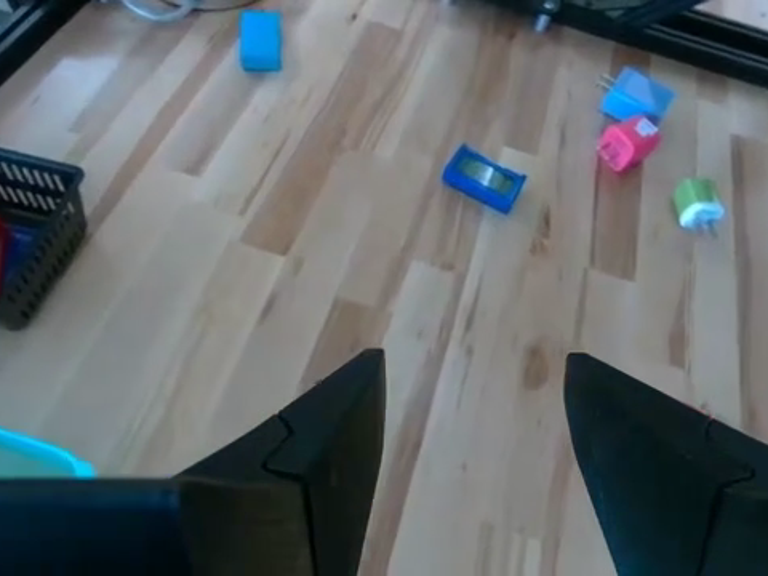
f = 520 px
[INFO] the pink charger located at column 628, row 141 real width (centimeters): 5.1
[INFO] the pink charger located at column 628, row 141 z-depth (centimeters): 45.1
